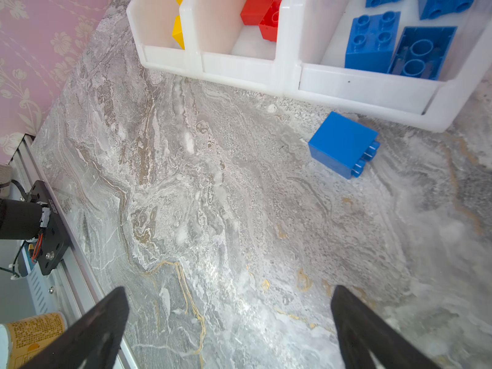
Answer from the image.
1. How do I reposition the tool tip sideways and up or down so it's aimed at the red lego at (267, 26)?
right: 4.9 centimetres / up: 12.7 centimetres
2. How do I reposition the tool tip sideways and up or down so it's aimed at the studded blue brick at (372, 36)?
right: 11.4 centimetres / up: 10.8 centimetres
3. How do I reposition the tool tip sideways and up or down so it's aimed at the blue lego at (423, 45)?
right: 15.4 centimetres / up: 10.2 centimetres
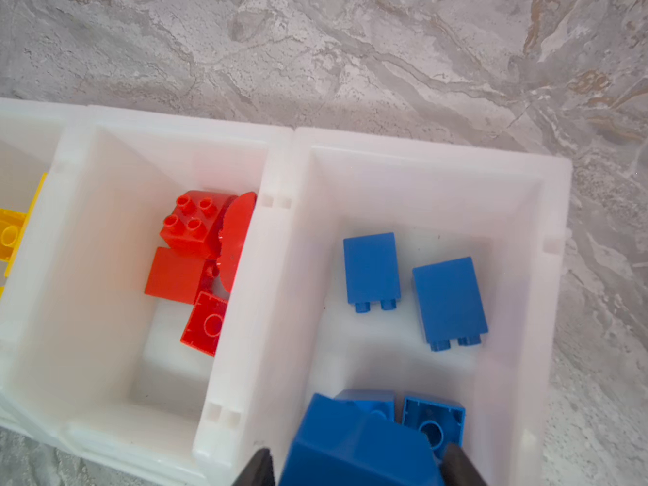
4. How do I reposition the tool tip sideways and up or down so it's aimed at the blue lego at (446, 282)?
right: 5.0 centimetres / up: 0.8 centimetres
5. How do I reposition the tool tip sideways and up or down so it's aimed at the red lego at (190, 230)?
left: 9.8 centimetres / up: 2.3 centimetres
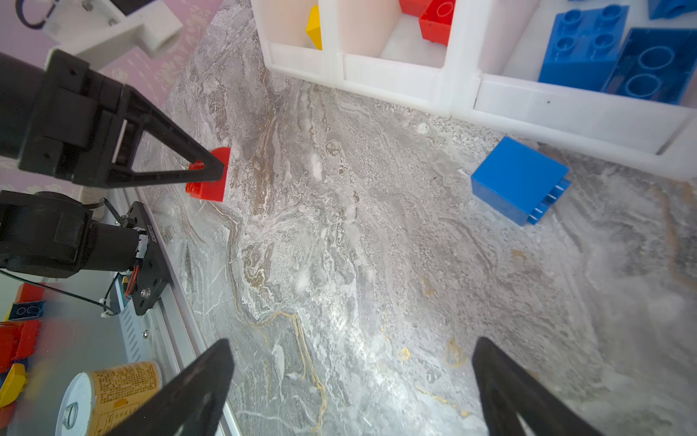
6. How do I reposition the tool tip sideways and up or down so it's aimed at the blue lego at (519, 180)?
right: 10.1 centimetres / up: 3.8 centimetres
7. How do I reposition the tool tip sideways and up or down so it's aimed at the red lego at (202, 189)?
left: 13.1 centimetres / up: 0.5 centimetres
